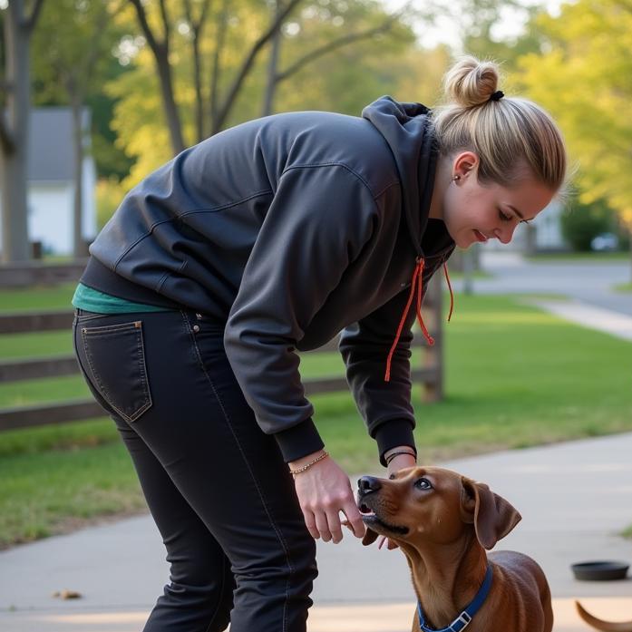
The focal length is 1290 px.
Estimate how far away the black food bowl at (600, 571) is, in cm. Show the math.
Opposite edges: (571, 570), (629, 570)
Real size ≈ 30.0 cm
Apparent size = 629 - 571 = 58 px
Distance = focal length * real size / apparent size = 1290 * 30.0 / 58 = 667.2 cm
